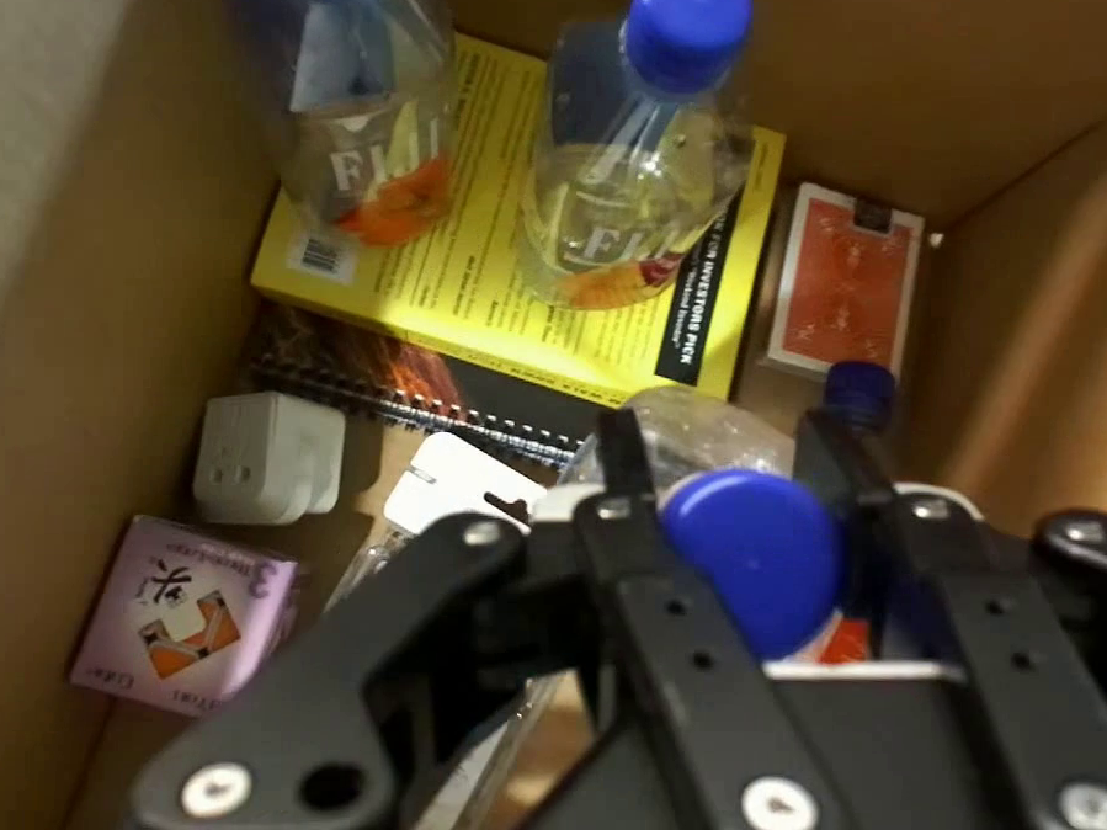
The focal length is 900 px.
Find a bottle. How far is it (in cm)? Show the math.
Position in the image: (640, 142)
Endpoints: (545, 111), (750, 154)
Apparent span = sqrt((750 - 545)**2 + (154 - 111)**2) = 209 px
Physical span ~ 6.3 cm
Distance = focal length * physical span / apparent span = 900 * 6.3 / 209 = 27.1 cm
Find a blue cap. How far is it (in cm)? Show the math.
Position in the image: (685, 33)
Endpoints: (635, 0), (741, 45)
Apparent span = sqrt((741 - 635)**2 + (45 - 0)**2) = 115 px
Physical span ~ 2.8 cm
Distance = focal length * physical span / apparent span = 900 * 2.8 / 115 = 21.9 cm
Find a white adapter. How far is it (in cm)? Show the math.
Position in the image: (269, 462)
Endpoints: (198, 452), (340, 467)
Apparent span = sqrt((340 - 198)**2 + (467 - 452)**2) = 143 px
Physical span ~ 5.7 cm
Distance = focal length * physical span / apparent span = 900 * 5.7 / 143 = 35.9 cm
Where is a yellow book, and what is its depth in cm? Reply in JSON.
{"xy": [434, 292], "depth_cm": 37.9}
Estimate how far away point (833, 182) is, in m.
0.426
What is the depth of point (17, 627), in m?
0.282
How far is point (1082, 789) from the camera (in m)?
0.071
